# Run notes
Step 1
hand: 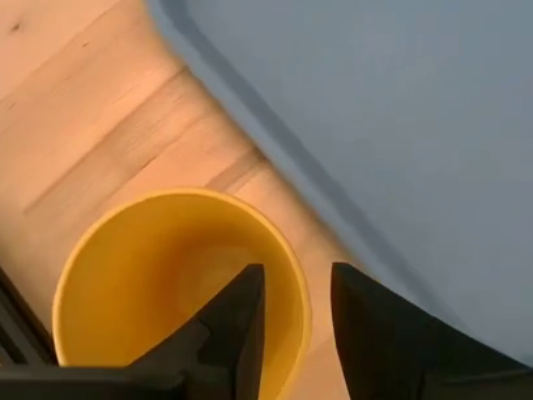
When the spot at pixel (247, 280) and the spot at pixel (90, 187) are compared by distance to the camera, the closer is the spot at pixel (247, 280).
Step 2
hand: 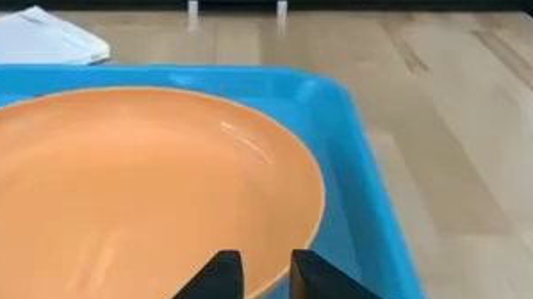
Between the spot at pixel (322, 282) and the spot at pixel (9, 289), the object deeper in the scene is the spot at pixel (9, 289).
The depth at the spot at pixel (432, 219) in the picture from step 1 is 23.5 cm.
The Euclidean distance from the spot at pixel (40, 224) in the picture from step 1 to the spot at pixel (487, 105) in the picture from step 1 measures 26.7 cm.
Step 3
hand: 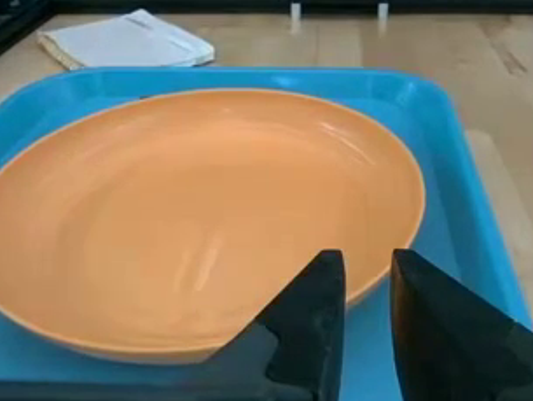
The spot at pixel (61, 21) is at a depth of 72.2 cm.
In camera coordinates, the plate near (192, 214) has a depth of 36.3 cm.
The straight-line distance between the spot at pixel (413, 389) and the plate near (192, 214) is 28.6 cm.
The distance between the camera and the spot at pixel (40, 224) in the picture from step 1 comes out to 24.2 cm.
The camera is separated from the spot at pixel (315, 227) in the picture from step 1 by 23.6 cm.
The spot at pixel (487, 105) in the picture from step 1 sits 24.3 cm from the camera.
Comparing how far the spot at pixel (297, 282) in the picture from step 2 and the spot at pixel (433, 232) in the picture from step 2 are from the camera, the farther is the spot at pixel (433, 232) in the picture from step 2.
